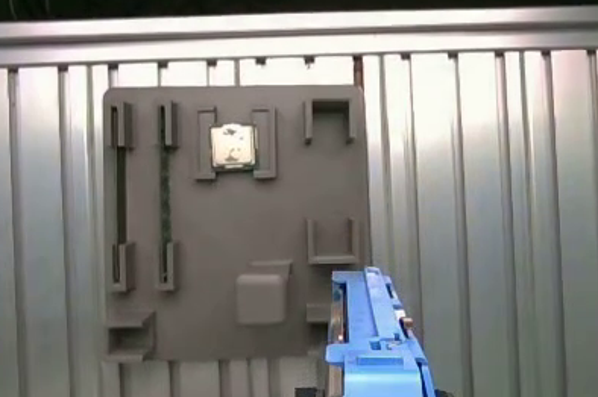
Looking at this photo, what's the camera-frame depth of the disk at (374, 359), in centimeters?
approx. 14.0 cm

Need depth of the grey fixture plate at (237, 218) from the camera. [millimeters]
approx. 475 mm

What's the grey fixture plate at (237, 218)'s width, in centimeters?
approx. 20.7 cm

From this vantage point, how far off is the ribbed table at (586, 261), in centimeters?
approx. 50.3 cm

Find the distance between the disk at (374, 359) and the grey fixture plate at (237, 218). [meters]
approx. 0.347 m

